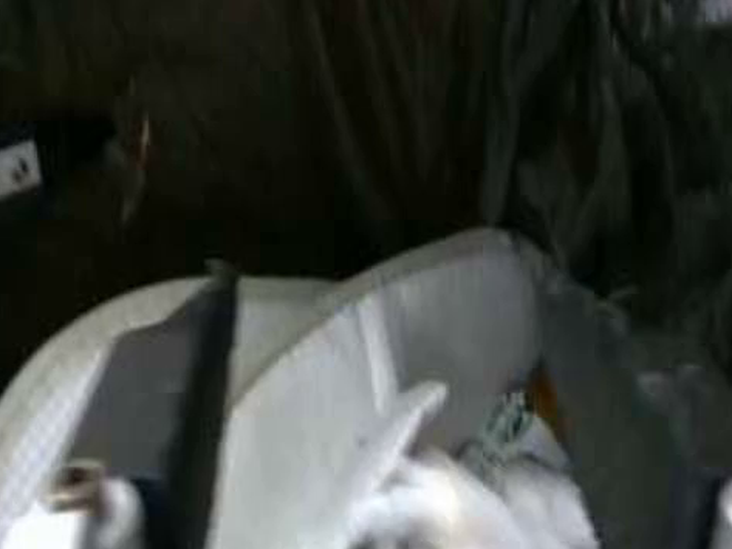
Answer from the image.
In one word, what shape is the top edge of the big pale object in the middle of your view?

Curved

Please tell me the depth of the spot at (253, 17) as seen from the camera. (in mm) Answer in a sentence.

The range from the camera to the spot at (253, 17) is 245 millimetres.

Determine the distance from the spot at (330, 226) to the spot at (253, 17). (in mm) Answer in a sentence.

Going straight from the spot at (330, 226) to the spot at (253, 17) covers 79 millimetres.

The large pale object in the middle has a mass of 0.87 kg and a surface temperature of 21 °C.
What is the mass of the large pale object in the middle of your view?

The large pale object has a mass of 0.87 kg.

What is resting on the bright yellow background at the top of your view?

The background at the top isn't bright yellow; it is very dark, nearly black.

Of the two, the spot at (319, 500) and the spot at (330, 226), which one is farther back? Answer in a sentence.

Of the spot at (319, 500) and the spot at (330, 226), the more remote from the camera is the spot at (330, 226).

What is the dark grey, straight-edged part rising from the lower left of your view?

One of your gripper's fingers

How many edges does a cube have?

A cube has twelve edges.

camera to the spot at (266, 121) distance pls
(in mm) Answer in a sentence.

The spot at (266, 121) appears at a camera distance of 271 millimetres.

